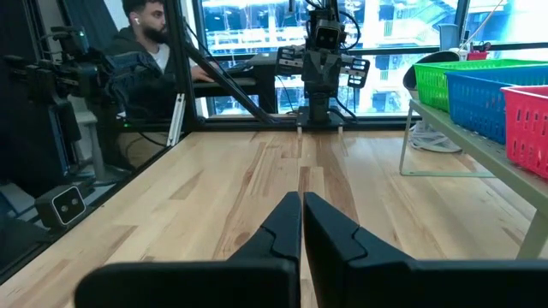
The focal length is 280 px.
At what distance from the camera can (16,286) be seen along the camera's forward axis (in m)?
0.303

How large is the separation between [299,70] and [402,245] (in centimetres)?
37.8

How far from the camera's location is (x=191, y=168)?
56.3cm

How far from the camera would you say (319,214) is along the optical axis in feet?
0.273

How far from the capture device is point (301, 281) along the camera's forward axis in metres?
0.292

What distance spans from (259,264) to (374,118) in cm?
80.5

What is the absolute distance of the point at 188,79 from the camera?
742 millimetres

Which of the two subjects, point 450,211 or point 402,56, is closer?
point 450,211

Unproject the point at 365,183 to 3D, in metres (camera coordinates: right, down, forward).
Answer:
(0.149, 0.051, 0.481)

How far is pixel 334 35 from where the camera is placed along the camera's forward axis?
1.756ft

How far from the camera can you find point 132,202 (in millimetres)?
452

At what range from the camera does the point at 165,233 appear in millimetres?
377

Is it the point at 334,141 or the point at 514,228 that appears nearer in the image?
the point at 514,228

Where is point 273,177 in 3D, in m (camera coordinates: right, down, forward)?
(-0.010, 0.044, 0.516)

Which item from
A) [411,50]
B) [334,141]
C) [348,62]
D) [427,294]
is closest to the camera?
[427,294]

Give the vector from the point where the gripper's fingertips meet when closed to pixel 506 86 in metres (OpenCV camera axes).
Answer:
(0.186, -0.077, 0.128)

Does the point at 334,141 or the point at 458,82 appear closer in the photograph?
the point at 458,82

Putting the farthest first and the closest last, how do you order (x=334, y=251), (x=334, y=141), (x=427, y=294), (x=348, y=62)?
(x=334, y=141), (x=348, y=62), (x=334, y=251), (x=427, y=294)

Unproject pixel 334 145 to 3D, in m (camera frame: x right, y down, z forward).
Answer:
(0.131, -0.021, 0.659)

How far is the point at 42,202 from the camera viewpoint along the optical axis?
1.189 feet

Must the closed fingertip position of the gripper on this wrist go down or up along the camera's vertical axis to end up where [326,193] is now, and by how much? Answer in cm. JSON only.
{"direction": "down", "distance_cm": 4.6}

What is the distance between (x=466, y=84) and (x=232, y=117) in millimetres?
639

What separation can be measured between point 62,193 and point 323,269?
17.12 inches

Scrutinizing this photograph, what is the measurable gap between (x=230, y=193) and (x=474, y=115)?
13.92 inches

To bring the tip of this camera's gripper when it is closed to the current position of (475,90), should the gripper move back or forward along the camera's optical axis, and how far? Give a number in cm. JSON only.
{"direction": "forward", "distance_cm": 17.0}

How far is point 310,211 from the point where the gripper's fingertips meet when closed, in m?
0.023

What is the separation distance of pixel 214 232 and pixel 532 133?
1.127 ft
